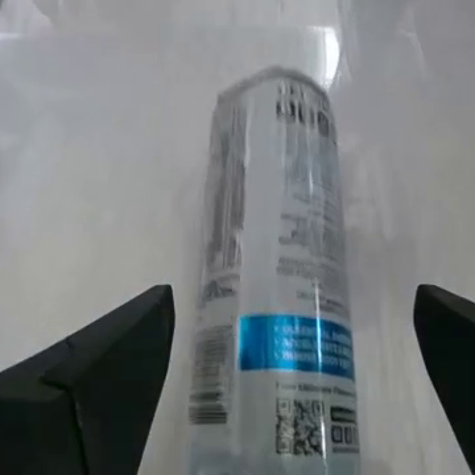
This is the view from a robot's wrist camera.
(1) What planar nudge makes the fingers point straight at the can at (272, 401)?
Solution: left: 0.6 cm / down: 2.8 cm
